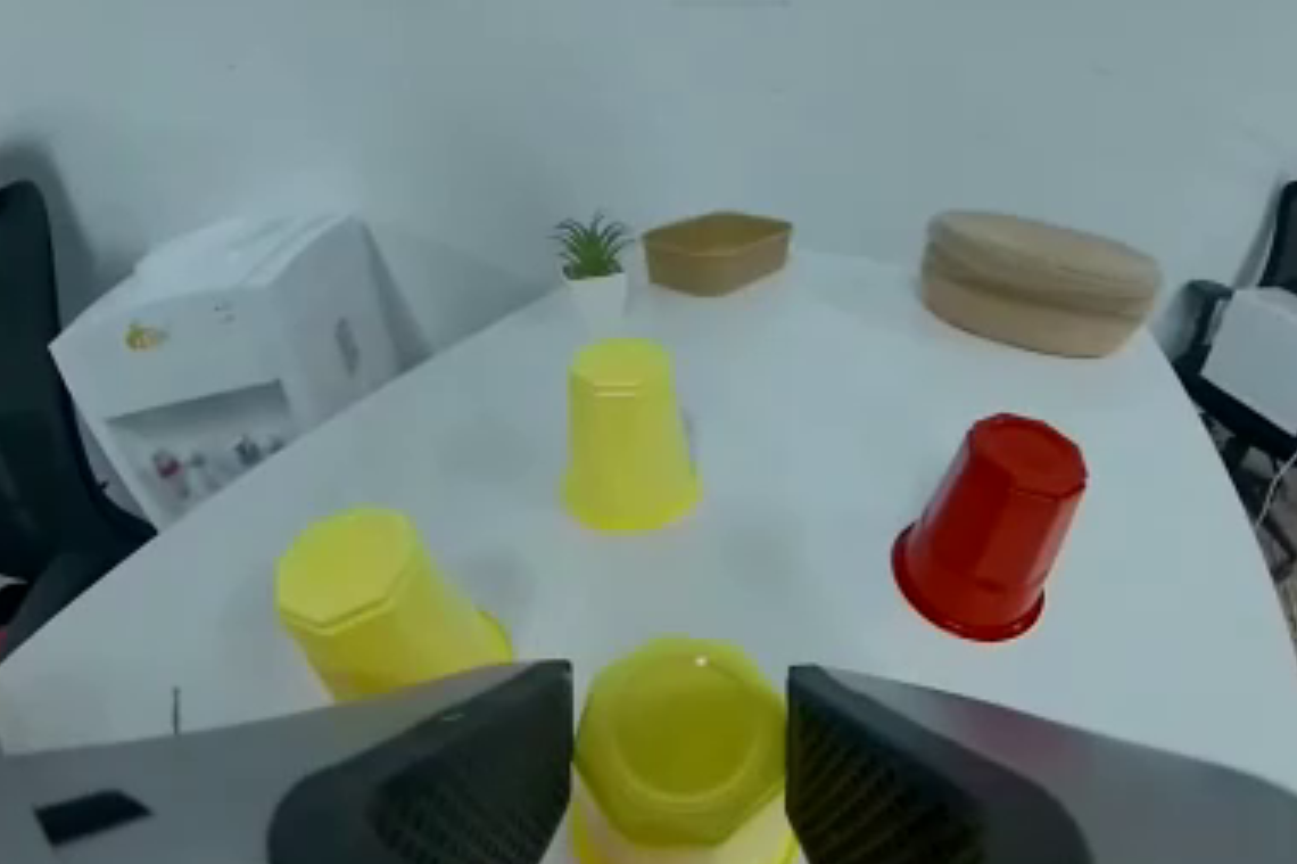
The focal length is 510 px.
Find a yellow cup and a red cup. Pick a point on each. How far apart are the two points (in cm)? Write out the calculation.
Yellow cup: pixel (633, 476), depth ~ 24.0 cm
Red cup: pixel (974, 561), depth ~ 18.4 cm
Gap across the image ~ 14.2 cm
Depth gap = 24.0 - 18.4 = 5.6 cm
Total distance = sqrt(gap across the image**2 + depth gap**2) = sqrt(14.2**2 + 5.6**2) = 15.3 cm
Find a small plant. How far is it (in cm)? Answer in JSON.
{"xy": [595, 240], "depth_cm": 43.3}
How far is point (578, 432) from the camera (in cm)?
23.6
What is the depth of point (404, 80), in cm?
53.8
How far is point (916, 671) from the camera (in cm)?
18.6
